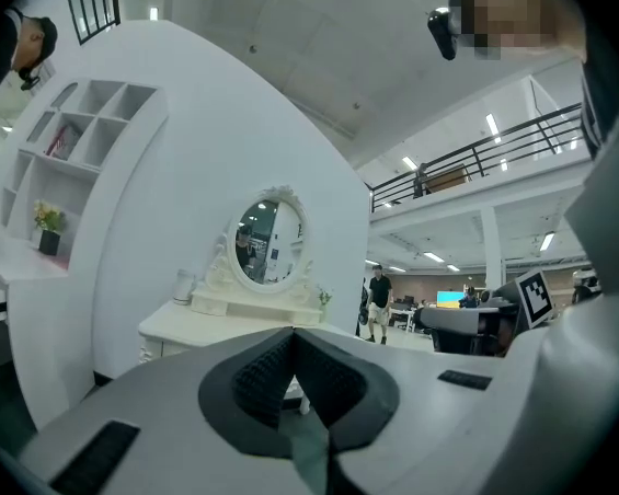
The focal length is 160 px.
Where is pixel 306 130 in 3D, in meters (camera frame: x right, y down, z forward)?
(-0.017, -1.087, 1.338)

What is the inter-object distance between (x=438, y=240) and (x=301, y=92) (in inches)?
231.70

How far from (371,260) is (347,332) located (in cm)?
546.3

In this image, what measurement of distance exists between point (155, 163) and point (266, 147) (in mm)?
794

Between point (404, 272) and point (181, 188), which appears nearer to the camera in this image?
point (181, 188)

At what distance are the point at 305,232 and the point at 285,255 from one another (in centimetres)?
21.5

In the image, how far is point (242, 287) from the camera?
0.902 metres

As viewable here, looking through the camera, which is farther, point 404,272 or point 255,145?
point 404,272

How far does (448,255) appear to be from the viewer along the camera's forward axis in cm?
557.0

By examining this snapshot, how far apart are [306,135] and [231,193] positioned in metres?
0.910

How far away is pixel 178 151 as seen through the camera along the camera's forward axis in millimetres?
786

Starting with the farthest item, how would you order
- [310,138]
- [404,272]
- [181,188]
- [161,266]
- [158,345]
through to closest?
1. [404,272]
2. [310,138]
3. [181,188]
4. [161,266]
5. [158,345]

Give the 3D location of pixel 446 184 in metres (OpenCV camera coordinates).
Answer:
(2.980, -1.324, 2.899)

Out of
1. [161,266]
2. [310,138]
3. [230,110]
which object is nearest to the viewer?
[161,266]

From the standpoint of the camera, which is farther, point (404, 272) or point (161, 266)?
point (404, 272)

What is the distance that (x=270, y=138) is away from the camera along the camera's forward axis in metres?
1.135

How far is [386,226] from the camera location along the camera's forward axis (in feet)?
12.900

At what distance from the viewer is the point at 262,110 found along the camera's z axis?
3.695ft

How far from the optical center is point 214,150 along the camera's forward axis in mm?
914

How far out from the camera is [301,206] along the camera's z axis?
1.131m

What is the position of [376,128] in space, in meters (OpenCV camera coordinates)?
(2.090, -3.591, 4.203)

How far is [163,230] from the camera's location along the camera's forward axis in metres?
0.735

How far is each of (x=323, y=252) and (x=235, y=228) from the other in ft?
2.225
